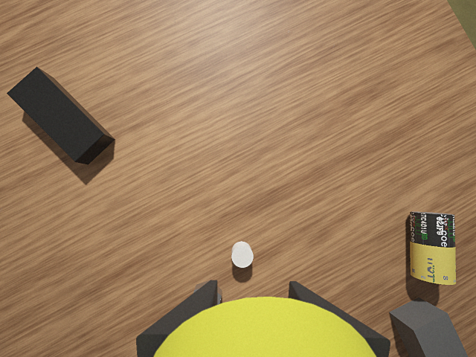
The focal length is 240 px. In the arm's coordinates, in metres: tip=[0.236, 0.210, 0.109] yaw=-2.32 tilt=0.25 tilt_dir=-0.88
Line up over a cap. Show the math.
Cap: at (242, 254)
Spot straight below the gripper: (244, 255)
Error right in the picture ≈ -0.002 m
Error up in the picture ≈ 0.001 m
Picture right, in the arm's axes = (cos(yaw), sin(yaw)) = (cos(-2.32), sin(-2.32)) = (-0.681, -0.732)
Picture up, in the arm's axes = (-sin(yaw), cos(yaw)) = (0.732, -0.681)
Move = error right × picture right + error up × picture up = -0.002 × (-0.681, -0.732) + 0.001 × (0.732, -0.681) = (0.002, 0.001) m
Goal = tip + move = (0.236, 0.210) + (0.002, 0.001) = (0.238, 0.211) m
Length of the move = √(0.002² + 0.001²) = 0.002 m
Lined up to begin with (within 0.02 m)? 0.002 < 0.02, so yes
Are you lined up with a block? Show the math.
Block: at (427, 330)
Spot straight below the gripper: (244, 255)
Error right in the picture ≈ 0.158 m
Error up in the picture ≈ -0.059 m
Picture right, in the arm's axes = (cos(yaw), sin(yaw)) = (cos(-2.32), sin(-2.32)) = (-0.681, -0.732)
Picture up, in the arm's axes = (-sin(yaw), cos(yaw)) = (0.732, -0.681)
Move = error right × picture right + error up × picture up = 0.158 × (-0.681, -0.732) + (-0.059) × (0.732, -0.681) = (-0.151, -0.075) m
Goal = tip + move = (0.236, 0.210) + (-0.151, -0.075) = (0.085, 0.135) m
Length of the move = √((-0.151)² + (-0.075)²) = 0.169 m
Lined up (within 0.02 m)? 0.169 ≥ 0.02, so no
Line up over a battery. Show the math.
Battery: at (433, 247)
Spot straight below the gripper: (244, 255)
Error right in the picture ≈ 0.168 m
Error up in the picture ≈ 0.012 m
Picture right, in the arm's axes = (cos(yaw), sin(yaw)) = (cos(-2.32), sin(-2.32)) = (-0.681, -0.732)
Picture up, in the arm's axes = (-sin(yaw), cos(yaw)) = (0.732, -0.681)
Move = error right × picture right + error up × picture up = 0.168 × (-0.681, -0.732) + 0.012 × (0.732, -0.681) = (-0.106, -0.131) m
Goal = tip + move = (0.236, 0.210) + (-0.106, -0.131) = (0.130, 0.079) m
Length of the move = √((-0.106)² + (-0.131)²) = 0.169 m
Lined up to begin with (within 0.02 m)? 0.169 ≥ 0.02, so no
